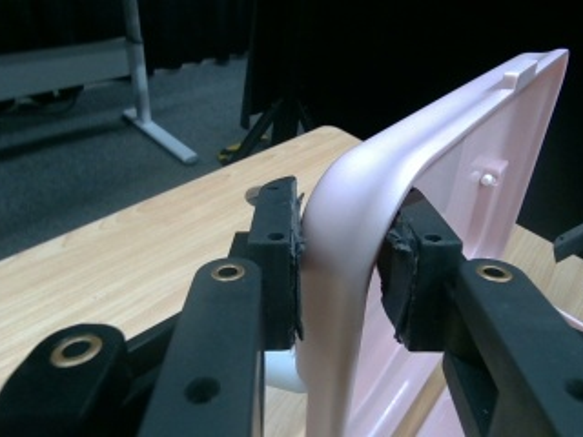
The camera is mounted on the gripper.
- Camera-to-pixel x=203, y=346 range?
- approx. 0.06 metres
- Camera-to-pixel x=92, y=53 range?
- approx. 1.54 metres
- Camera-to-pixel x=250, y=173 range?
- approx. 0.57 metres
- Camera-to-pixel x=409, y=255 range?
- approx. 0.08 metres
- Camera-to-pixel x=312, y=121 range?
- approx. 1.57 metres
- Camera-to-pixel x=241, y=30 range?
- approx. 2.62 metres
